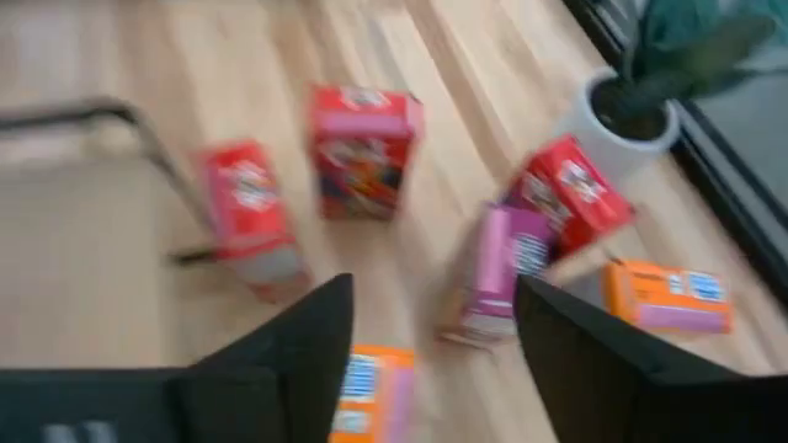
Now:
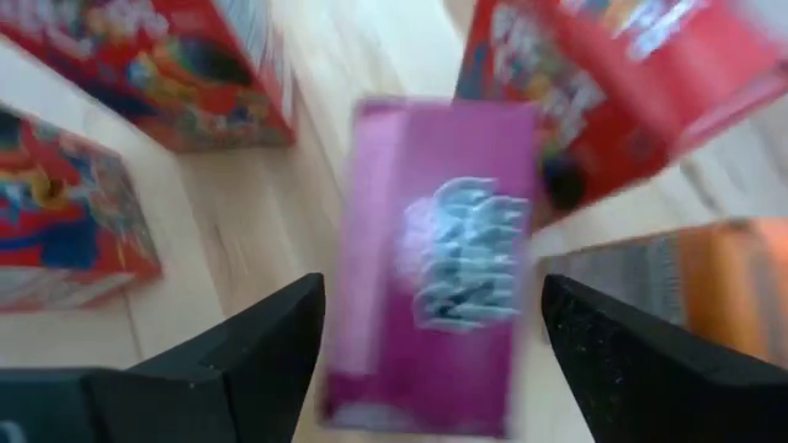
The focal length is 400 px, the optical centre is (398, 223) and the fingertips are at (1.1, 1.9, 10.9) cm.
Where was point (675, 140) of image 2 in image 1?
[600, 233]
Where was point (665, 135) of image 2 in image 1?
[596, 231]
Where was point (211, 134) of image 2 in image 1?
[357, 210]
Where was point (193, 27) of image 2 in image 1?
[395, 164]
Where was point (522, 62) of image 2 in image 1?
[538, 197]
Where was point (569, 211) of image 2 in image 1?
[554, 262]
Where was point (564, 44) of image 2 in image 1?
[558, 195]
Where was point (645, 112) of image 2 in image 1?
[589, 222]
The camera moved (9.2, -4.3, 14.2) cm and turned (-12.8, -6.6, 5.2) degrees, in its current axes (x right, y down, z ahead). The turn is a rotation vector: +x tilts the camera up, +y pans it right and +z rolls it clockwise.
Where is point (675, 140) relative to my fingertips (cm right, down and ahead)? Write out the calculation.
In image 1: (600, 233)
Lens distortion: small, but there's too little parallax to triangulate reliably
Depth by eye: about 8.9 cm
Right of the camera = (x - centre x) * depth / focal length = (675 - 398) * 8.9 / 400 = 6.2 cm
Down from the camera = (y - centre y) * depth / focal length = (140 - 223) * 8.9 / 400 = -1.8 cm
From the fingertips = (right, down, depth) - fingertips = (6.2, -1.8, 8.9) - (1.1, 1.9, 10.9) = (5.1, -3.7, -2.0) cm
Between the fingers? no
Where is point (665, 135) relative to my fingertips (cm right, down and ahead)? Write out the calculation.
In image 1: (596, 231)
Lens distortion: small, but there's too little parallax to triangulate reliably
Depth by eye: about 9.0 cm
Right of the camera = (x - centre x) * depth / focal length = (665 - 398) * 9.0 / 400 = 6.0 cm
Down from the camera = (y - centre y) * depth / focal length = (135 - 223) * 9.0 / 400 = -2.0 cm
From the fingertips = (right, down, depth) - fingertips = (6.0, -2.0, 9.0) - (1.1, 1.9, 10.9) = (4.9, -3.9, -1.9) cm
Between the fingers? no
